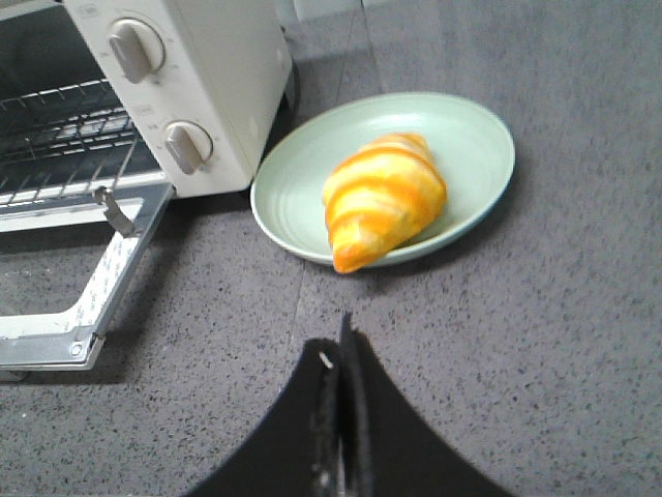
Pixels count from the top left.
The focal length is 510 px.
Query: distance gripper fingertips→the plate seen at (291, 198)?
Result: 30.4 cm.
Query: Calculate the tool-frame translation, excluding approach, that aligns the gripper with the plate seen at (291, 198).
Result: Left 3.5 cm, down 4.5 cm.
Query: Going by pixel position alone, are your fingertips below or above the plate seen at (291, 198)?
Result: Below.
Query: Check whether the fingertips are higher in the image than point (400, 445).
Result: Yes.
